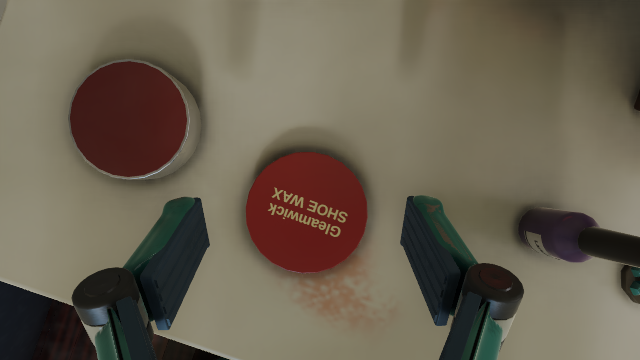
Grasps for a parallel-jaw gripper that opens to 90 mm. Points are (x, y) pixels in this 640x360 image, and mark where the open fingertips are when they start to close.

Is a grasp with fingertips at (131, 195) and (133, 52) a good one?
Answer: Yes

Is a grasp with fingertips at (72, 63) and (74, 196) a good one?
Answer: No

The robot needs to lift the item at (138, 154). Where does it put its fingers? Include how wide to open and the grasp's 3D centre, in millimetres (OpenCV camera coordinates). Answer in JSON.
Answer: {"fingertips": [[121, 196], [165, 52]], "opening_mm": 87, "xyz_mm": [-102, -32, 190]}

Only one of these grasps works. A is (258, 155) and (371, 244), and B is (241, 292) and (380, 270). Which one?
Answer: A

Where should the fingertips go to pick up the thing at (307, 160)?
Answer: [[231, 201], [381, 221]]

